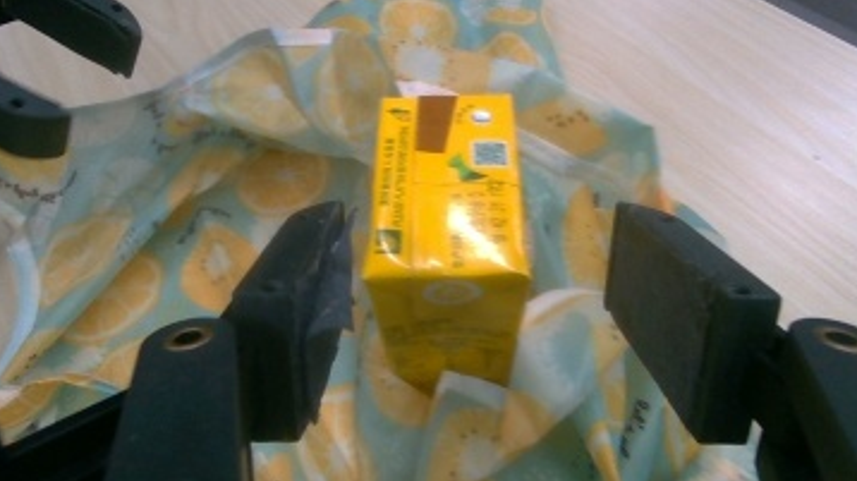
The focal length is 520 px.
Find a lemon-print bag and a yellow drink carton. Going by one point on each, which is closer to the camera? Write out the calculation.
Lemon-print bag: pixel (140, 221), depth ≈ 24.4 cm
Yellow drink carton: pixel (446, 266), depth ≈ 12.4 cm
Compare the depths: 12.4 < 24.4
Closer: yellow drink carton
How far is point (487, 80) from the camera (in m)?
0.188
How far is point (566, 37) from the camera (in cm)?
35.8
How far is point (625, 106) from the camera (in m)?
0.319
